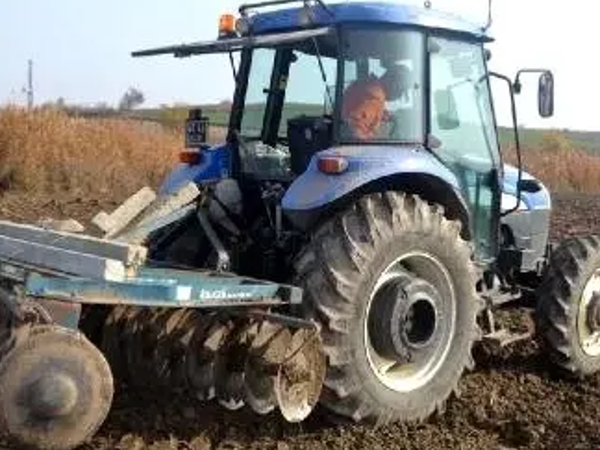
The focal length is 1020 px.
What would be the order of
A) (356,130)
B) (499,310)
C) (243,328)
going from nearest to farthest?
(243,328)
(356,130)
(499,310)

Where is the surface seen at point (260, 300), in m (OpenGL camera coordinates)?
(-0.17, -0.32, -4.37)

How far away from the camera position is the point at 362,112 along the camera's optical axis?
5.23 metres

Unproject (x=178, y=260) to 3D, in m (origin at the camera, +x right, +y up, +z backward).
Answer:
(-0.65, -0.19, -5.49)

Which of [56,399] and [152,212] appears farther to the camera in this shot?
[152,212]

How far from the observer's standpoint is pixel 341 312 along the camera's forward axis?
4562 millimetres

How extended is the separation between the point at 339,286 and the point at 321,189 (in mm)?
471

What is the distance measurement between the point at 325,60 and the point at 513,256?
1824mm

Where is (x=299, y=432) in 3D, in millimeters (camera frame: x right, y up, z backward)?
(-4, -967, -4771)

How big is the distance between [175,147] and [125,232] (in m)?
13.0

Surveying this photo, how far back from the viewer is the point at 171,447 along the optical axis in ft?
14.6

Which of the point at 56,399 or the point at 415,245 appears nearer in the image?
the point at 56,399

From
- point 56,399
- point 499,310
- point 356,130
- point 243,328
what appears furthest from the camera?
point 499,310

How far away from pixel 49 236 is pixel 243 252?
1.29 meters

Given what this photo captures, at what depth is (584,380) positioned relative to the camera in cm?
626

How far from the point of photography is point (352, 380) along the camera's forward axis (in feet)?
15.1

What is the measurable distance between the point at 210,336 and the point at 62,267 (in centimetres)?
69

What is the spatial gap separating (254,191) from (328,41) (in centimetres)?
93

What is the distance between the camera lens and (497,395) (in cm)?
567

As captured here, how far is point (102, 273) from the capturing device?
12.7ft

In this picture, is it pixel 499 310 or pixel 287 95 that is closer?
pixel 287 95

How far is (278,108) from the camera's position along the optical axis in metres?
5.89

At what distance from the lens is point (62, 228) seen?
201 inches
